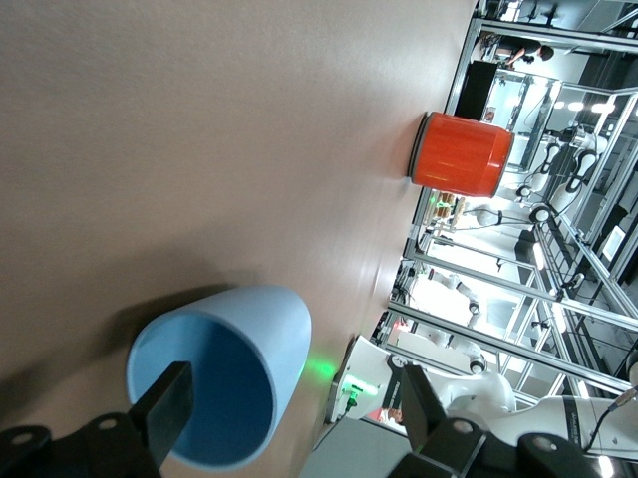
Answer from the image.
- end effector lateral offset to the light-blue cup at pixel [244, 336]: 24 millimeters to the left
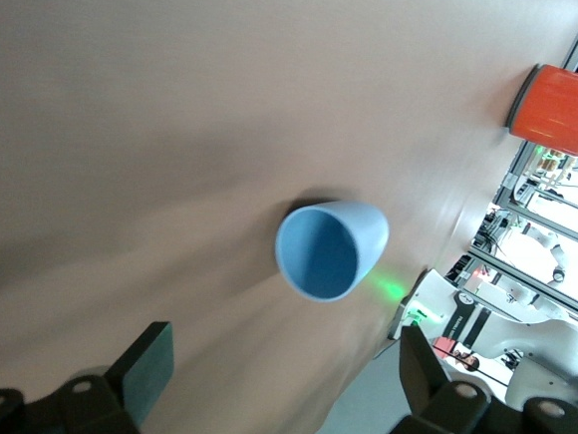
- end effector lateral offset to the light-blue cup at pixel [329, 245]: 28 millimeters to the right
